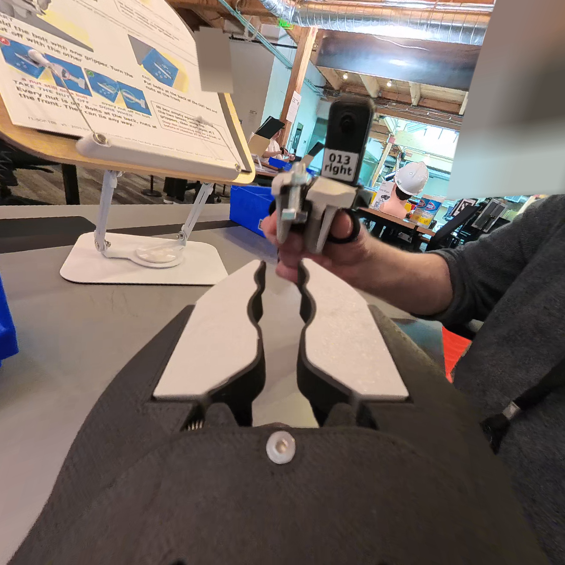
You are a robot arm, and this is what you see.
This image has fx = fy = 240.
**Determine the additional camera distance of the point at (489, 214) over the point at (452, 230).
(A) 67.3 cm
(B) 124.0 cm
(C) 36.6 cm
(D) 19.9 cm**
A

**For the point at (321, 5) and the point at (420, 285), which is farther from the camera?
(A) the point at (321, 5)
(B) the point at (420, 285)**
A

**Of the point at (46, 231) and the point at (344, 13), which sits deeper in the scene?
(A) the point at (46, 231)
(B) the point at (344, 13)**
B

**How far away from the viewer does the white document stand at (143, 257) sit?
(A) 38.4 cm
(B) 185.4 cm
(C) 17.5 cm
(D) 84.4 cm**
A

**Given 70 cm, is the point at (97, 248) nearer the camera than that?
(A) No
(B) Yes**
B

